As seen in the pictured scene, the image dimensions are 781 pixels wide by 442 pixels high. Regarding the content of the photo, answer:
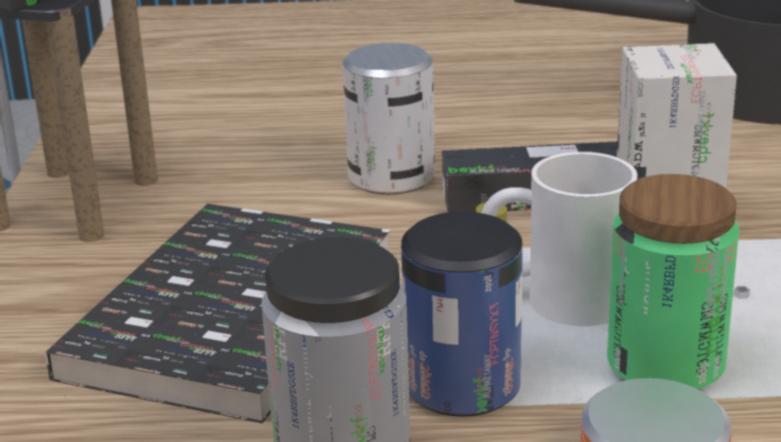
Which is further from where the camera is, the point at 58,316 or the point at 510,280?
the point at 58,316

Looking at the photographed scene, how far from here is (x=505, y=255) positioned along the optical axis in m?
0.801

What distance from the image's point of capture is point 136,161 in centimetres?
114.9

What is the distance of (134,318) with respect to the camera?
3.012 feet

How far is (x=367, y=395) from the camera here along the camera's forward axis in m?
0.737

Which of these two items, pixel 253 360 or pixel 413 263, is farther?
pixel 253 360

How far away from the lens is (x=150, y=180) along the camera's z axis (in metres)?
1.158

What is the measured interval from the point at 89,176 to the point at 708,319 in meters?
0.488

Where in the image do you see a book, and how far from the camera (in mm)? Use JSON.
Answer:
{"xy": [192, 316], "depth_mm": 918}

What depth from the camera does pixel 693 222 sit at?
801mm

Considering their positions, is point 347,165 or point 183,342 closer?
point 183,342

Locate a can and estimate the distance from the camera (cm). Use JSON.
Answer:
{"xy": [463, 312], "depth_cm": 80.4}

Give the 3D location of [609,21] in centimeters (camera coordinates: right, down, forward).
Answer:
(24.2, -22.1, 150.1)

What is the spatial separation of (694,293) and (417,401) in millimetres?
184

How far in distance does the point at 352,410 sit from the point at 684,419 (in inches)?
7.59

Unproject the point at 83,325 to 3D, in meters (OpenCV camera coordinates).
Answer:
(-0.206, 0.070, 0.911)

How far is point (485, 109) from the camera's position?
1.287m

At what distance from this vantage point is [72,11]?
99.3 cm

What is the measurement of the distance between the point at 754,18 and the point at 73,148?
27.61 inches
